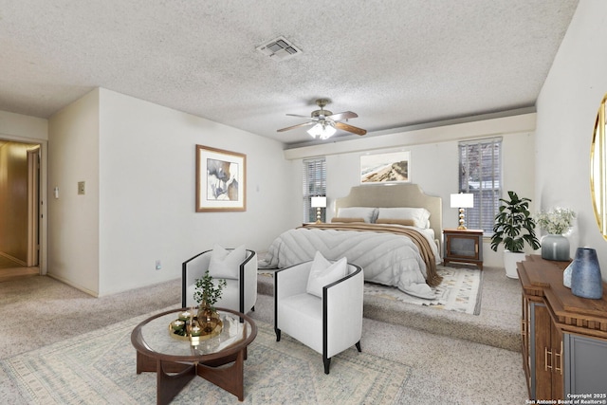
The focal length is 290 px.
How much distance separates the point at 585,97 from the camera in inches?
80.7

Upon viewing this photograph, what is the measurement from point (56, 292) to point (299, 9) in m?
4.53

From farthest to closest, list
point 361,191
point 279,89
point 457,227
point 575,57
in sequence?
point 361,191, point 457,227, point 279,89, point 575,57

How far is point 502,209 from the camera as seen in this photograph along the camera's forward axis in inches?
162

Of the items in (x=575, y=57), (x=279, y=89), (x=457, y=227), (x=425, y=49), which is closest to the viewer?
(x=575, y=57)

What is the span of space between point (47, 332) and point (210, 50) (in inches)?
120

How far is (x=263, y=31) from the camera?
2531 millimetres

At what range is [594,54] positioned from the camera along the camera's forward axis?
1.88 metres

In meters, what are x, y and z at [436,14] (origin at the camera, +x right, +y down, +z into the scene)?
(1.06, -1.49, 2.31)

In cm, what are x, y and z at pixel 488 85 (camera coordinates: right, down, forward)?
(236, -149, 371)

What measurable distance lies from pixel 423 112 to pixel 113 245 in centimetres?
500

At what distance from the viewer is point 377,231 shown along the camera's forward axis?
13.2 feet

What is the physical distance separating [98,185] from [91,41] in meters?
1.77

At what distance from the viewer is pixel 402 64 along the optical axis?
3133mm

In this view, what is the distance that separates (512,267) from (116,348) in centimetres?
465

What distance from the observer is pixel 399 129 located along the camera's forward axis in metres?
5.70

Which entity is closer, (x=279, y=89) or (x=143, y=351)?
(x=143, y=351)

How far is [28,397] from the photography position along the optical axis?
1801 millimetres

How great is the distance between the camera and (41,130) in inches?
188

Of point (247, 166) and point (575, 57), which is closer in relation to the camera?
point (575, 57)

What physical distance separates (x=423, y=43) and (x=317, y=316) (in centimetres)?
260

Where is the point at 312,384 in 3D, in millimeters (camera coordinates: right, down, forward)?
(60, 1212, 1939)
